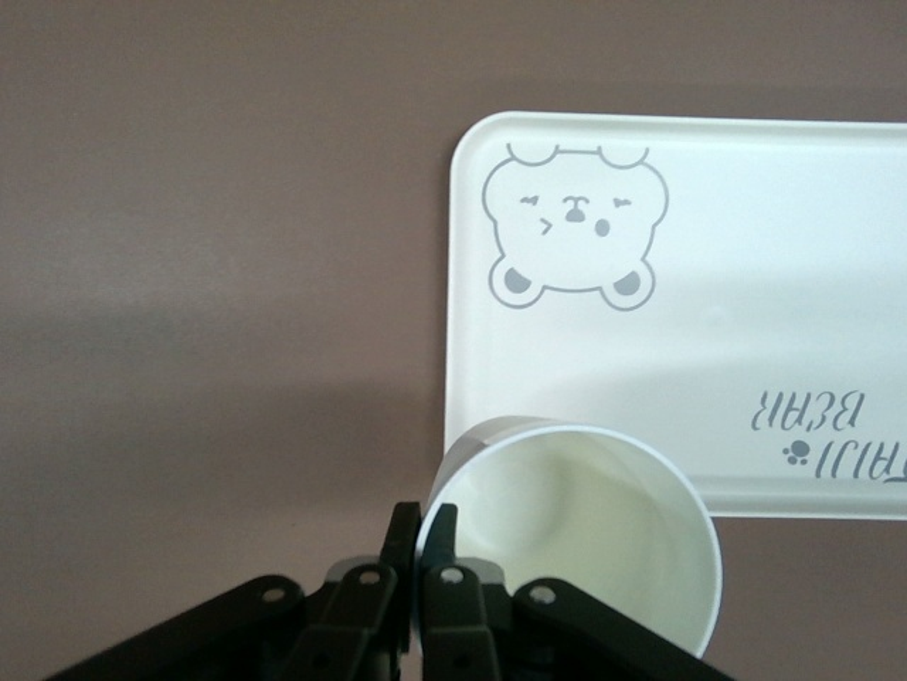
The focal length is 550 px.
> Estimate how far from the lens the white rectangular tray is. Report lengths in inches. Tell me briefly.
Looks like 12.3 inches.
